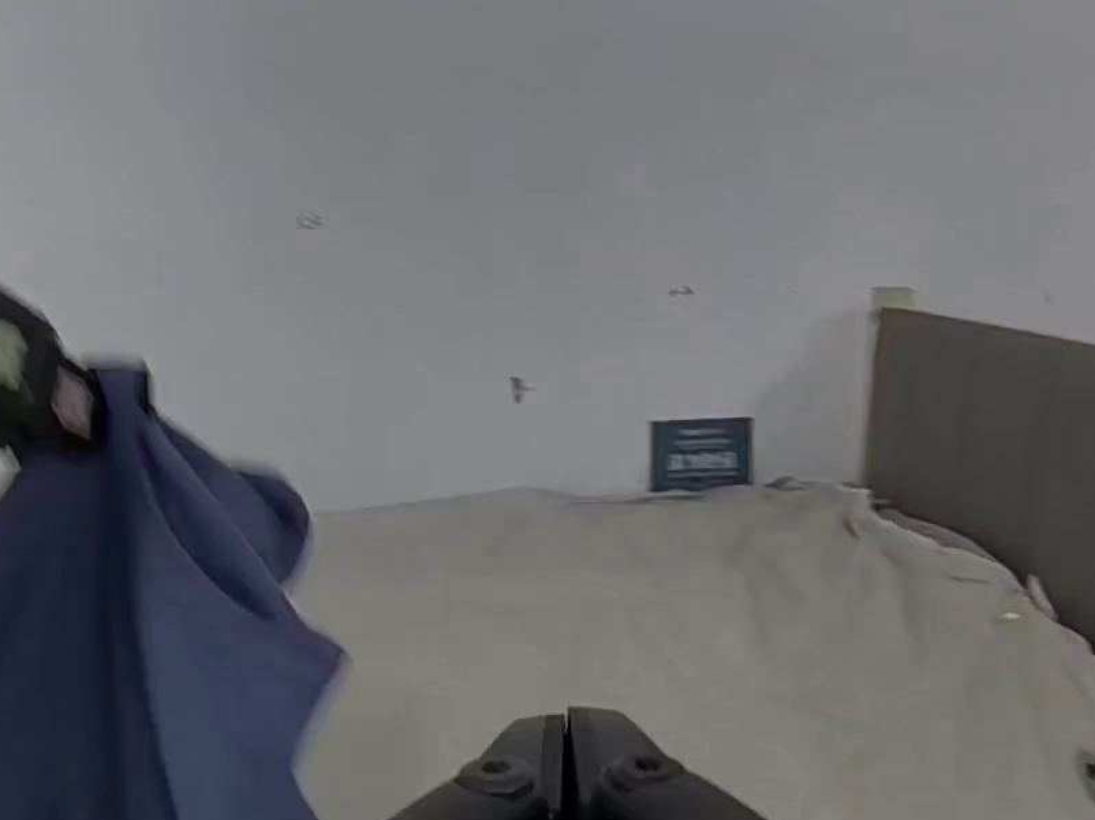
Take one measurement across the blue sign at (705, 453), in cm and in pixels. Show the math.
True span ≈ 17.3 cm
Opposite edges: (652, 456), (751, 452)
Span in pixels = √((751 − 652)² + (456 − 452)²) = 99 px
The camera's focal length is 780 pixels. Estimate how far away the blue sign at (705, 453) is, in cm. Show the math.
Distance = focal length × true span / span in pixels = 780 × 17.3 / 99 = 136.3 cm
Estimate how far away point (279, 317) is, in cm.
120.2
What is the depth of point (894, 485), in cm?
108.2
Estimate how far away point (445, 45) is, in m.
1.16
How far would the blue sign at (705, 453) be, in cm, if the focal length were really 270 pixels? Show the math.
Distance = focal length × true span / span in pixels = 270 × 17.3 / 99 = 47.2 cm
